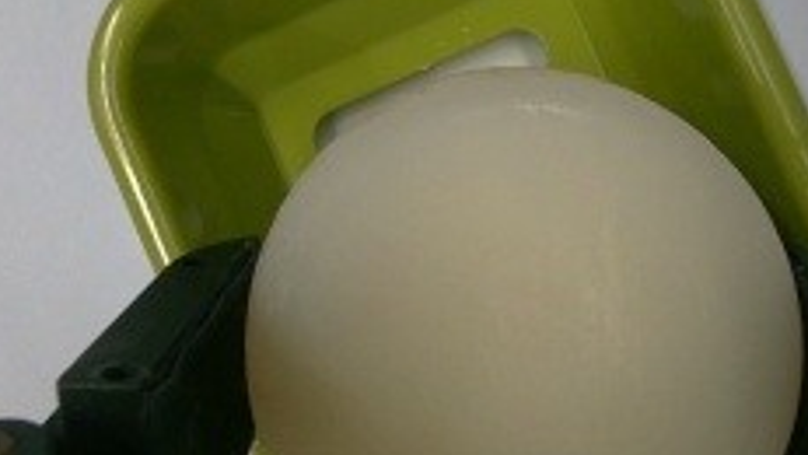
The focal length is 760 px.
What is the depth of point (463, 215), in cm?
7.6
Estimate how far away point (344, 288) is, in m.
0.077
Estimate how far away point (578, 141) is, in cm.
7.6
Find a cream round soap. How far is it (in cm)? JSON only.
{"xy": [526, 341], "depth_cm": 7.5}
